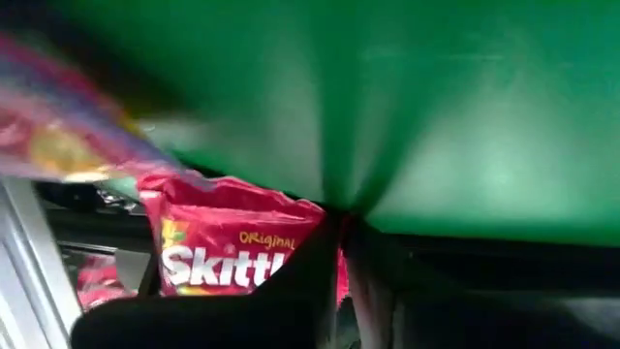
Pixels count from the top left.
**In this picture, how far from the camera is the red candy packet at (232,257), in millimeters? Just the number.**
103

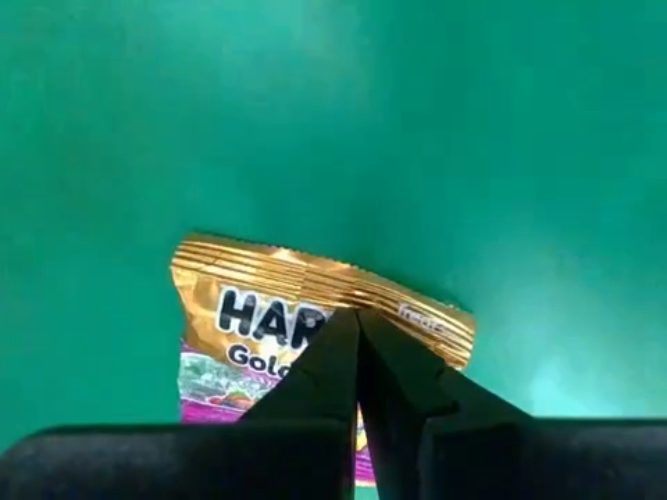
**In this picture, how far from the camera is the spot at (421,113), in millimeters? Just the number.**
91

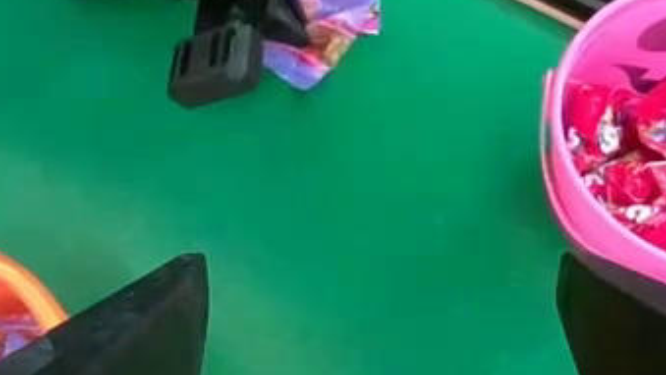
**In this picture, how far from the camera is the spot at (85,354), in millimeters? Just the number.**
70

